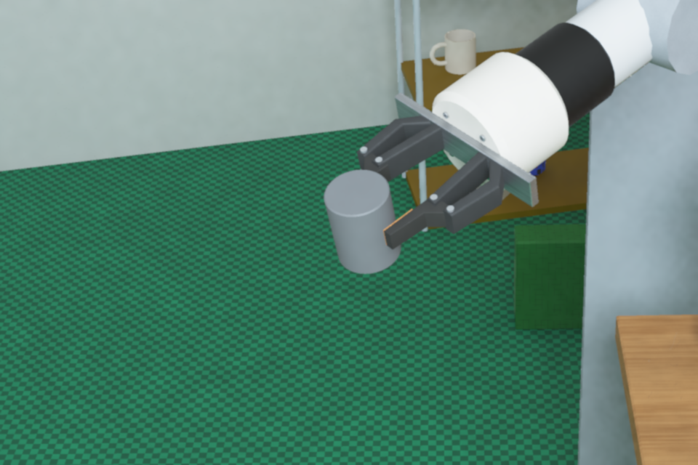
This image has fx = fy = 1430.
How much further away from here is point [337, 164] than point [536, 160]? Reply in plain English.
Point [337, 164] sits 246.0 cm further back.
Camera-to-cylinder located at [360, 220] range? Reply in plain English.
Depth: 86.3 cm.
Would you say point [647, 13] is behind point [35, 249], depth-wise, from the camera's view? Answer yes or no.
No
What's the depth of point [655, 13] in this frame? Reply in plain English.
The camera is 94.7 cm from point [655, 13].
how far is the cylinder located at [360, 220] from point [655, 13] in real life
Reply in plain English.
Estimated: 25.4 cm.
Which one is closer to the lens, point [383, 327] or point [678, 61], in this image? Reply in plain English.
Pretty sure it's point [678, 61].
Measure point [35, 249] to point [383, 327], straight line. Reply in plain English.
83.3 cm or so.
